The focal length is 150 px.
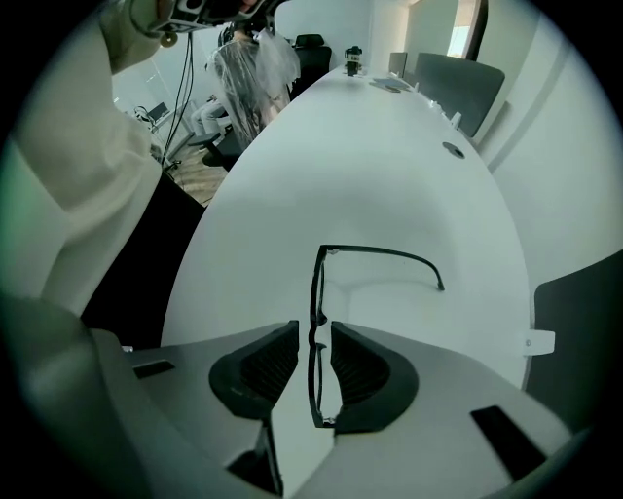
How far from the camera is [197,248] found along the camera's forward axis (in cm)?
18.4

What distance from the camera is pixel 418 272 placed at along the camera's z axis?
0.152m

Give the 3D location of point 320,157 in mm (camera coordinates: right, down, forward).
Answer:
(12, -164, 236)

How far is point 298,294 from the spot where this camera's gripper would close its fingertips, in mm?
49

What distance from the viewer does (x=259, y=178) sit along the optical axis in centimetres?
22.5

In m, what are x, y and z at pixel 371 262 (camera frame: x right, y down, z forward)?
(0.066, 0.015, 0.162)

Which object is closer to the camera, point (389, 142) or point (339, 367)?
point (339, 367)

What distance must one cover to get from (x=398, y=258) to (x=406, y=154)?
0.748ft

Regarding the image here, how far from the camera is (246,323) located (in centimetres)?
14.5

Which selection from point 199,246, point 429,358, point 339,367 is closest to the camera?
point 339,367

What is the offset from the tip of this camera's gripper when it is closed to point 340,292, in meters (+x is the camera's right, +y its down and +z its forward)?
(0.035, -0.007, 0.046)

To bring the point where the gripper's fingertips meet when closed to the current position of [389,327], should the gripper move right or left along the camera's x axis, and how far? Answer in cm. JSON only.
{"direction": "right", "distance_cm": 8.7}

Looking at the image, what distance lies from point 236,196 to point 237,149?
29.23 inches

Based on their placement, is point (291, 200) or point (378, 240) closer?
point (378, 240)

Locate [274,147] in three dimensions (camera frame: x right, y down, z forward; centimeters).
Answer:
(-8.1, -20.9, 26.0)

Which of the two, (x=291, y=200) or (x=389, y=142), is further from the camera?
(x=389, y=142)

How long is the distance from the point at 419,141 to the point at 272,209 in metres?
0.366

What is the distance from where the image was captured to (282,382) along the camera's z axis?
80 millimetres

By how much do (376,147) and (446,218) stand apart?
185 millimetres

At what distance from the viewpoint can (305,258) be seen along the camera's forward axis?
0.554ft

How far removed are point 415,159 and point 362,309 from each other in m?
0.294

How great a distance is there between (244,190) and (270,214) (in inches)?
2.96

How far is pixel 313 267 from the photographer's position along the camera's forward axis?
16.4 cm

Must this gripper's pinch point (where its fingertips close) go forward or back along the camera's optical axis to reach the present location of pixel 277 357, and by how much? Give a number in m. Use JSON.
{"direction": "back", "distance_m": 0.030}

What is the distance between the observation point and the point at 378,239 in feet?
0.563

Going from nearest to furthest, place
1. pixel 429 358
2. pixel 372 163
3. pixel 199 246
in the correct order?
pixel 429 358 → pixel 199 246 → pixel 372 163

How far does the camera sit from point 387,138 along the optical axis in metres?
0.255
